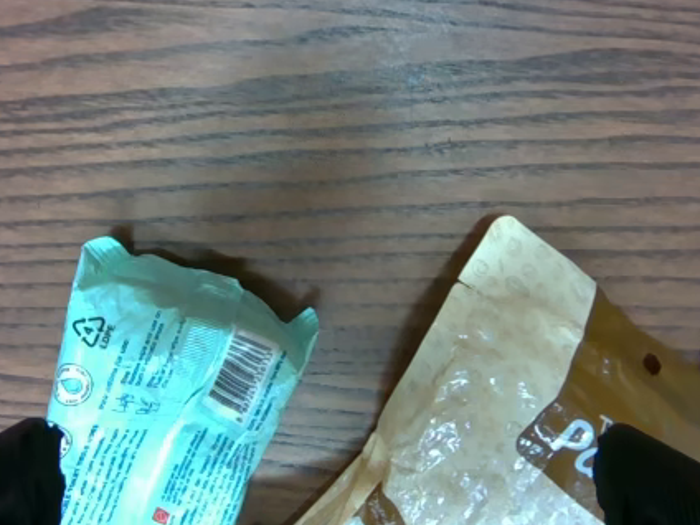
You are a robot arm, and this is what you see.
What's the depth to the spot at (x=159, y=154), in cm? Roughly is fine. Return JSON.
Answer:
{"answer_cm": 17}
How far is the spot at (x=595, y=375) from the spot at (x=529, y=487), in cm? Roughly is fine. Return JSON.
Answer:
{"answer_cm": 4}
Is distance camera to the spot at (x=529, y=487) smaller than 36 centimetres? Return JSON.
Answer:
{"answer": true}
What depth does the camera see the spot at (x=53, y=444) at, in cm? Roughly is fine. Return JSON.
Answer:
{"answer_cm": 9}
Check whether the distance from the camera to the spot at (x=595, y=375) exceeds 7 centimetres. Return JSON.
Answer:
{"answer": true}
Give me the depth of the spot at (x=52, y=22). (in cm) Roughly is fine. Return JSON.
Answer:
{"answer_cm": 16}
